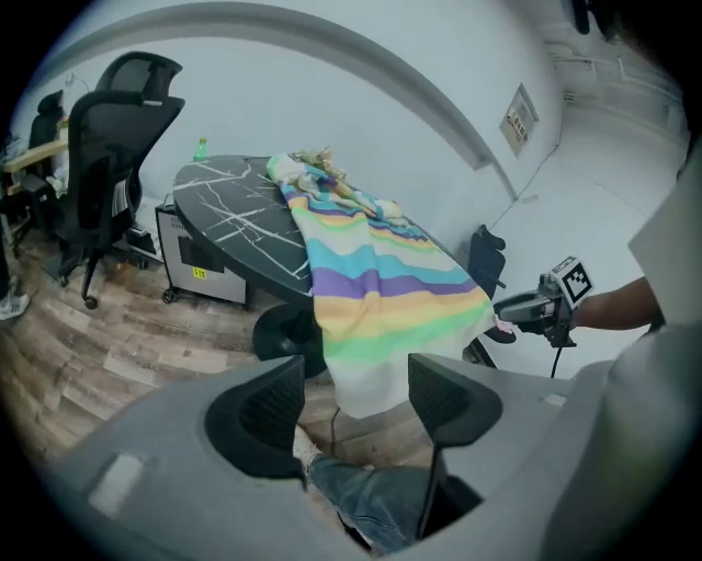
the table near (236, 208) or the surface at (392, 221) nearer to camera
the table near (236, 208)

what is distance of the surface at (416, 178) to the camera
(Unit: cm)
106.8 cm

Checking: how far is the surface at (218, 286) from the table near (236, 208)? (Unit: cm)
67.2 cm

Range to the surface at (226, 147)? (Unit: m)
0.642 m

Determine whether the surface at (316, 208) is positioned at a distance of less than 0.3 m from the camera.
yes

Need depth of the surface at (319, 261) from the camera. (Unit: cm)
14.2 cm

